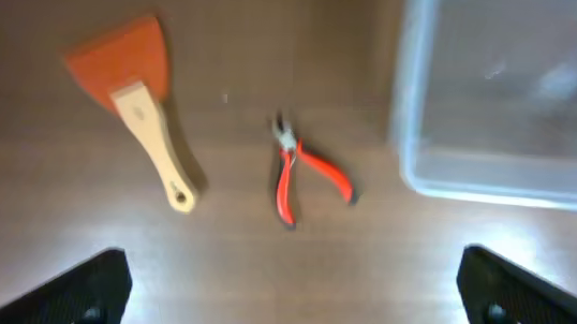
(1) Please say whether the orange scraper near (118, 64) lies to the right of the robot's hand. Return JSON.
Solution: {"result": false}
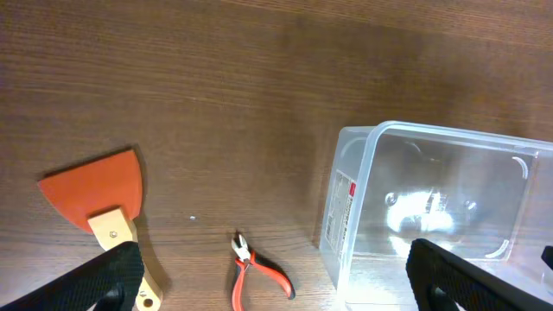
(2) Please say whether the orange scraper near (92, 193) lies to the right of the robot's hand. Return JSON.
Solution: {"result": false}
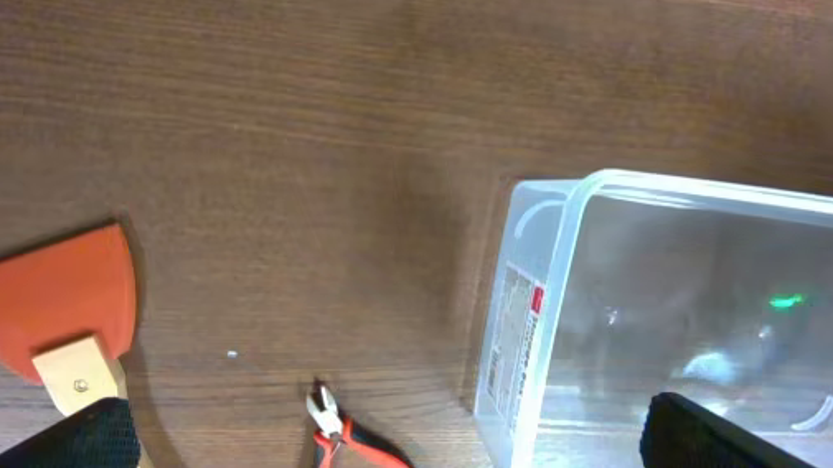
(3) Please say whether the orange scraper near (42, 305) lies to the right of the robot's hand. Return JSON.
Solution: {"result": false}
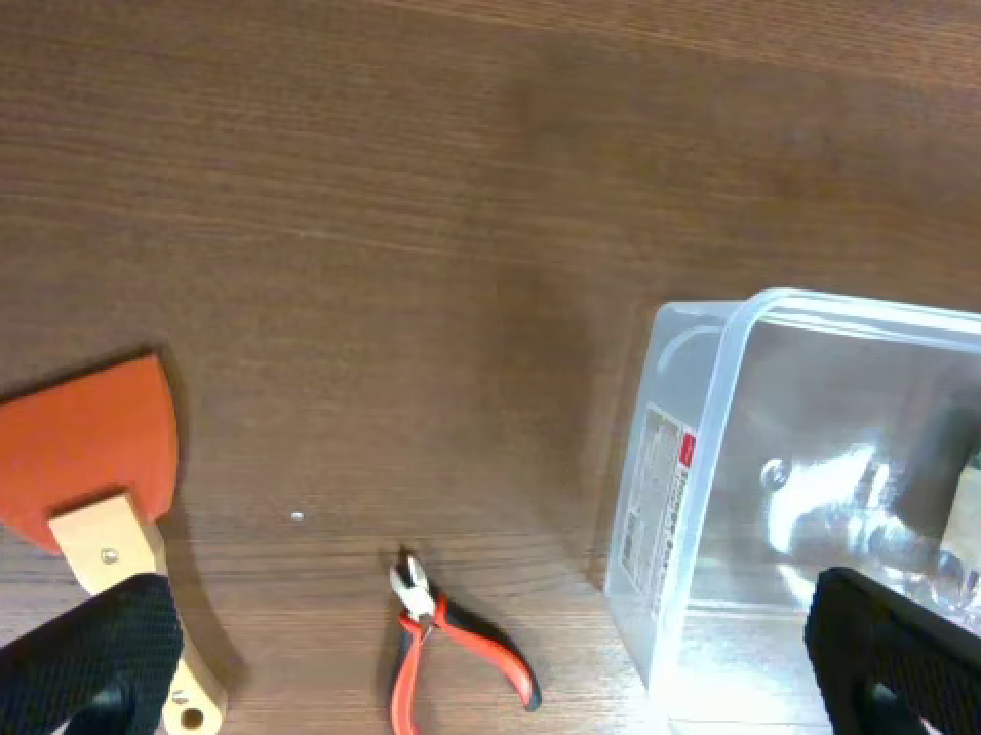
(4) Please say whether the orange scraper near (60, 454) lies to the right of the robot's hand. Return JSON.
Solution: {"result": false}
